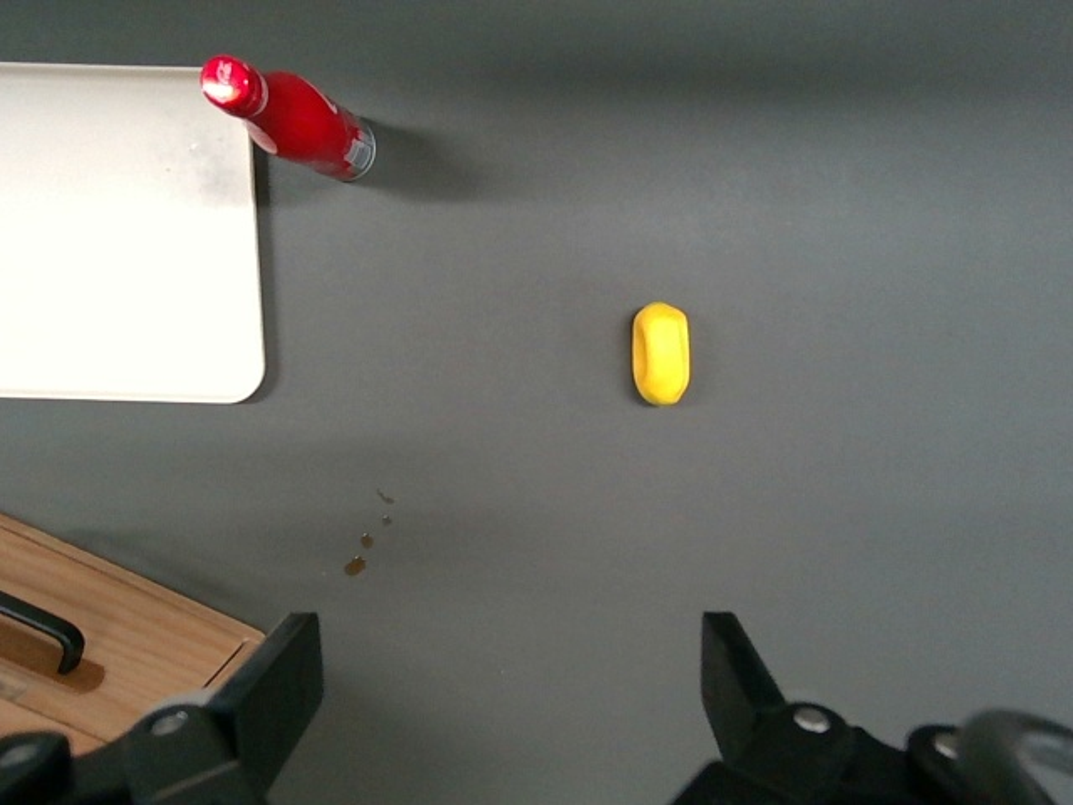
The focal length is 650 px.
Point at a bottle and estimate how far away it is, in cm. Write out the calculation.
Pixel: (289, 116)
Edges: (263, 149), (309, 84)
Apparent size = √((309 - 263)² + (149 - 84)²) = 80 px
Physical size ≈ 5.0 cm
Distance from the camera = focal length · physical size / apparent size = 650 · 5.0 / 80 = 40.6 cm
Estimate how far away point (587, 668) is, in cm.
59.8
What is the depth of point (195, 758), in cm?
8.5
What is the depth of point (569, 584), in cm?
58.2
